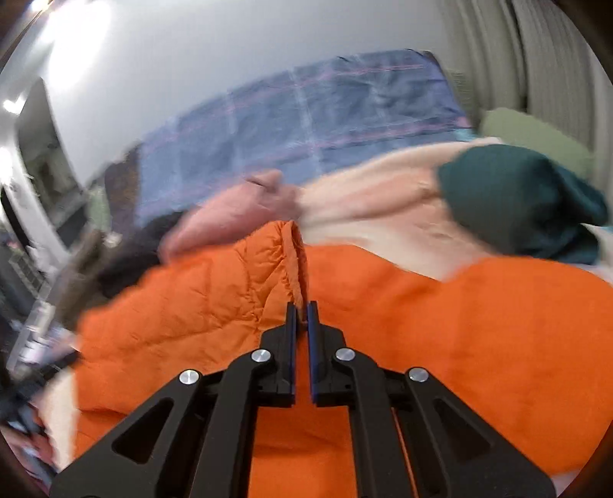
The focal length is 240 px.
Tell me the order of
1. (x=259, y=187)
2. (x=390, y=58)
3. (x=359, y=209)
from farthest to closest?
1. (x=390, y=58)
2. (x=359, y=209)
3. (x=259, y=187)

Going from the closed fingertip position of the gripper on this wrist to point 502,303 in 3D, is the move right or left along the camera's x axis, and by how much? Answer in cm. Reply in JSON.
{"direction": "right", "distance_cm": 13.8}

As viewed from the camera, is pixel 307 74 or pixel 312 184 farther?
pixel 307 74

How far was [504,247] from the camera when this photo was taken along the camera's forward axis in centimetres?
20.8

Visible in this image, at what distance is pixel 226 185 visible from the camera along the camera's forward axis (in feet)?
2.882

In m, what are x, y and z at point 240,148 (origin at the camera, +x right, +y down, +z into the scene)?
(-0.256, -0.405, 0.867)

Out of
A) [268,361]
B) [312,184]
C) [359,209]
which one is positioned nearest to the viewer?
[268,361]

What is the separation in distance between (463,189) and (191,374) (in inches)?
14.41

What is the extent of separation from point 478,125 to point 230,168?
1.146 meters

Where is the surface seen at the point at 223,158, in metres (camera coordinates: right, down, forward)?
(-0.328, -0.369, 0.878)

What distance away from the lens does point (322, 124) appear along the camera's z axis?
2.672 ft

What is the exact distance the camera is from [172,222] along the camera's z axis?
0.459m

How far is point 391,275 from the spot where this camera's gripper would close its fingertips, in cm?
10.8

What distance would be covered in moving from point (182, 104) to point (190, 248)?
0.994m

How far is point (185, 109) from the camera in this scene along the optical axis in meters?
0.910

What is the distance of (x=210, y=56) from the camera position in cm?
77.6

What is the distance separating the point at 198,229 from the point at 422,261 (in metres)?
0.321

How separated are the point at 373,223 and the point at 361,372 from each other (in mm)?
357

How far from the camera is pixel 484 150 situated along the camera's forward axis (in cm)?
23.6

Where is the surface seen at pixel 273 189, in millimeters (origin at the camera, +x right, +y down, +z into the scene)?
(-52, -104, 399)

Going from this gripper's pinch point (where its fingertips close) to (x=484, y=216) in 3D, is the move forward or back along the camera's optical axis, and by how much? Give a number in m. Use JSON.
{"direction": "forward", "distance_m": 0.103}

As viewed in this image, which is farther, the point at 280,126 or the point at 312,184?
the point at 280,126

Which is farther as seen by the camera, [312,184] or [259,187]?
[312,184]

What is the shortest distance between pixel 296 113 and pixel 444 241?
79.0 cm

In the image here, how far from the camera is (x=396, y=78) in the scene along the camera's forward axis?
2.424ft

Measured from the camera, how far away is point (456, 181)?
0.966 ft

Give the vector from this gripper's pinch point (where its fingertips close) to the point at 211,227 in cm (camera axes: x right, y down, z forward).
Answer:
(-14.1, -6.9, 20.9)
